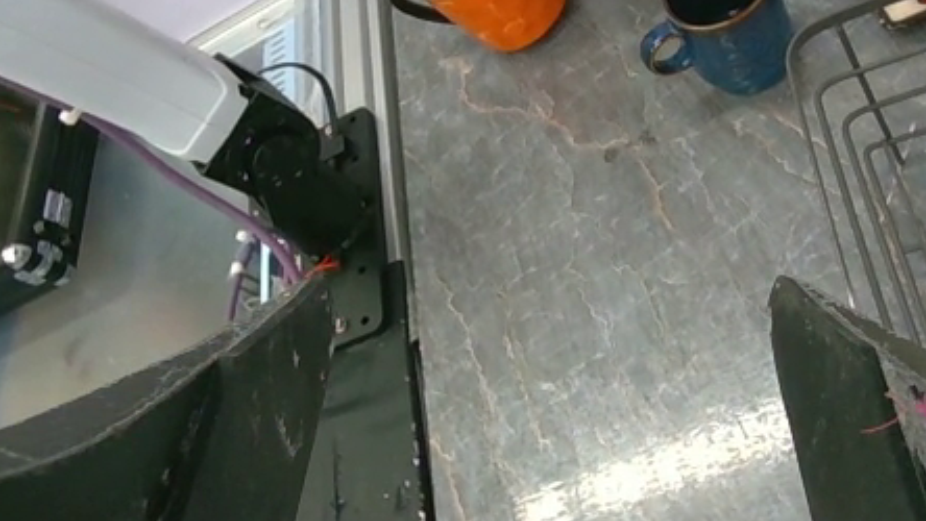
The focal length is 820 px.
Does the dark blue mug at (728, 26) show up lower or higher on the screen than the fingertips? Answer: Higher
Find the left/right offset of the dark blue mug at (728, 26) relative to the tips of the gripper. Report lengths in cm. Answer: Right by 9.4 cm
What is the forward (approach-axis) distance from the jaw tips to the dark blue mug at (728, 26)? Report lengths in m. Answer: About 0.272 m
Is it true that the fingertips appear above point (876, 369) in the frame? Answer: Yes
